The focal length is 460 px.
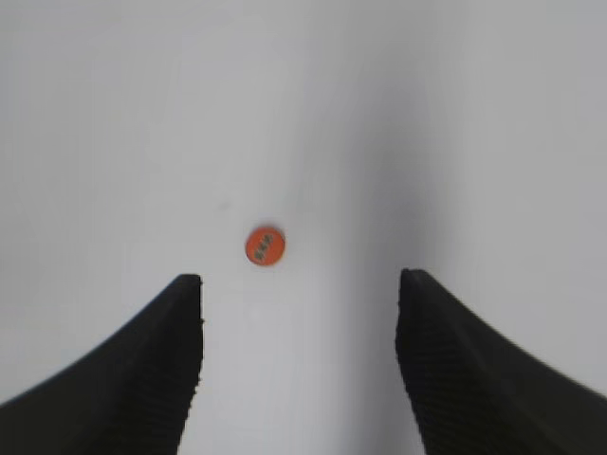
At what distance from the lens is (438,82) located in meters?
0.35

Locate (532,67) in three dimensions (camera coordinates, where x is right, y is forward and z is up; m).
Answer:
(0.168, 0.348, 0.106)

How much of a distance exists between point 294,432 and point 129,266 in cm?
17.2

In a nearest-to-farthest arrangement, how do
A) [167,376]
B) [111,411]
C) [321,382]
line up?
[111,411]
[167,376]
[321,382]

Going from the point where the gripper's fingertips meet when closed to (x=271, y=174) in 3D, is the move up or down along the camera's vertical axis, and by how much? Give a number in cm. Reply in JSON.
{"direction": "up", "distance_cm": 5.2}

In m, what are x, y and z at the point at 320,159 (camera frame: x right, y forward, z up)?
(0.011, 0.347, 0.038)

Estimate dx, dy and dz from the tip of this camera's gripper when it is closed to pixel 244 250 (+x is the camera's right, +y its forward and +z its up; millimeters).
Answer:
(-45, 225, -4)

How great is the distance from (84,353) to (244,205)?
159 mm

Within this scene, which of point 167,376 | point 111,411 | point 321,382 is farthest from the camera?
point 321,382

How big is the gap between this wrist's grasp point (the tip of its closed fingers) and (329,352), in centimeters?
23.5

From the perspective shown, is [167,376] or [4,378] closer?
[167,376]

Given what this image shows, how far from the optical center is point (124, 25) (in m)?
0.36

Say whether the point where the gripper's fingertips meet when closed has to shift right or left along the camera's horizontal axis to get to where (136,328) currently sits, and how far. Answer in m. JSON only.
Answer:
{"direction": "left", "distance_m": 0.031}

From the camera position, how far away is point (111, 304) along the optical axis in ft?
1.14

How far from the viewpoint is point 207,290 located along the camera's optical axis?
345 mm

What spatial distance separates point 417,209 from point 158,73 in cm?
22.0

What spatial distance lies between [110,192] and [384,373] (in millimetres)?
243

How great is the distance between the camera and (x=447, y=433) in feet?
0.28

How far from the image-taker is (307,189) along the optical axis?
347mm

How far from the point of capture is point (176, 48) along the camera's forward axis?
0.35 m

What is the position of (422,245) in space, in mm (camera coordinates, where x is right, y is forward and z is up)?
(86, 344, -25)

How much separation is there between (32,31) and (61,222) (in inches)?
5.83

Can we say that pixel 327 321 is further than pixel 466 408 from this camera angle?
Yes

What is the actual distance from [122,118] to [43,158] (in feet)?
0.22

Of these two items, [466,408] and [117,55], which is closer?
[466,408]

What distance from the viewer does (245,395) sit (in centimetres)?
34.2

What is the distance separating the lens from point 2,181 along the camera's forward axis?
0.35 metres
